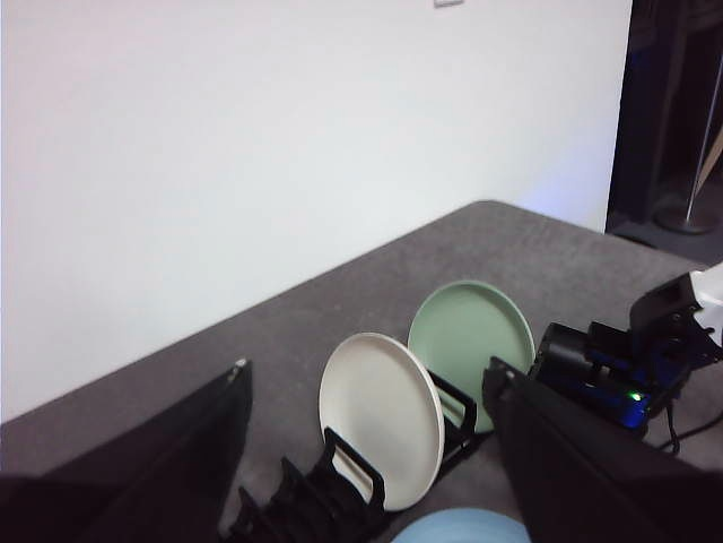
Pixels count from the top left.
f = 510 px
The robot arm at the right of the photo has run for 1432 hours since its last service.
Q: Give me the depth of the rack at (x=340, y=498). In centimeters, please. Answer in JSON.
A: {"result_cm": 61.2}
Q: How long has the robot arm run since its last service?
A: 1432 hours
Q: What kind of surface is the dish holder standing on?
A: A dark grey tabletop
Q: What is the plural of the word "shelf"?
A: The plural of "shelf" is "shelves".
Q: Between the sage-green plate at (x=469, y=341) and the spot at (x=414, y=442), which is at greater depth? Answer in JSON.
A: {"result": "sage-green plate at (x=469, y=341)"}
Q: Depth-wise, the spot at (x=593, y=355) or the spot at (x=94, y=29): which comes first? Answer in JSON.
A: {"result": "spot at (x=593, y=355)"}
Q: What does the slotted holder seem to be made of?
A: It seems to be made of plastic.
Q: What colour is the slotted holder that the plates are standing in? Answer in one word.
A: Black
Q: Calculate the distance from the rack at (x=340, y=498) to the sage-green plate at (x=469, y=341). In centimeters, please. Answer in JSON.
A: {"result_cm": 25.9}
